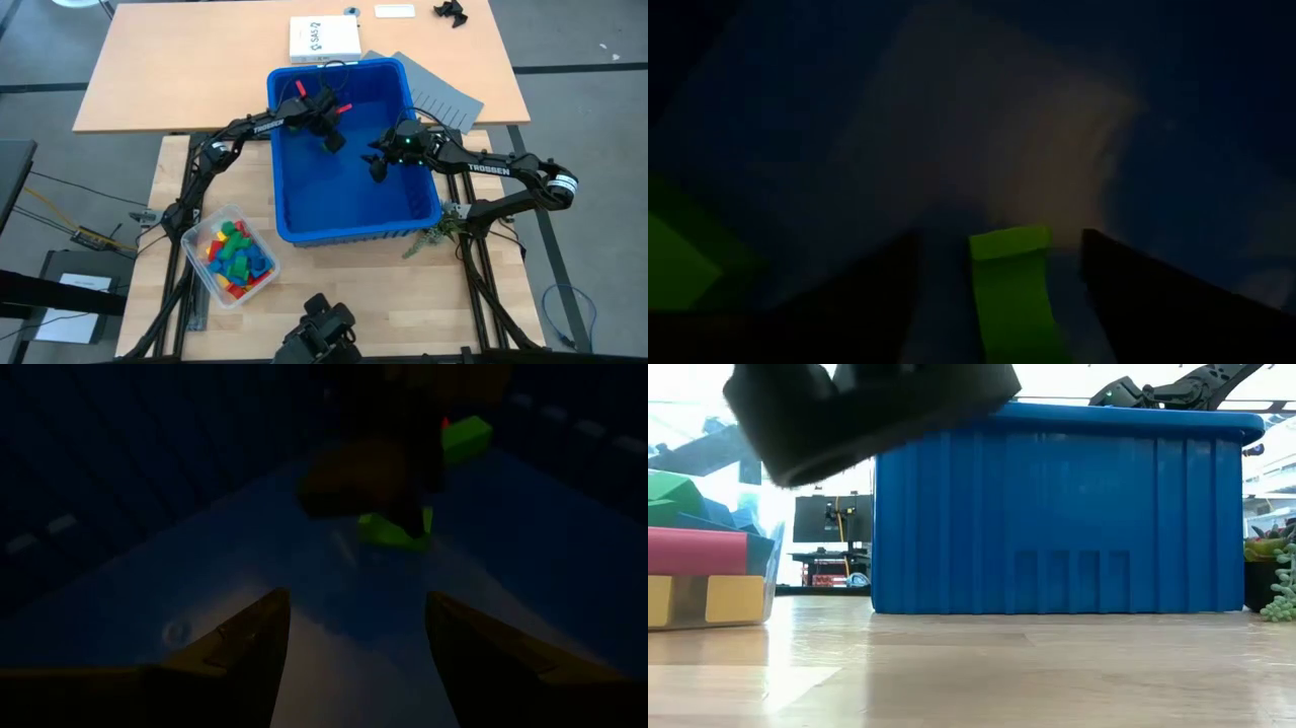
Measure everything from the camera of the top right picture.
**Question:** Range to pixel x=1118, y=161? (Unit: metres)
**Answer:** Around 0.151 metres.

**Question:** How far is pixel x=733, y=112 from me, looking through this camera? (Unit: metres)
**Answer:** Around 0.138 metres.

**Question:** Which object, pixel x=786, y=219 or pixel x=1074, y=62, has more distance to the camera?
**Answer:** Pixel x=1074, y=62.

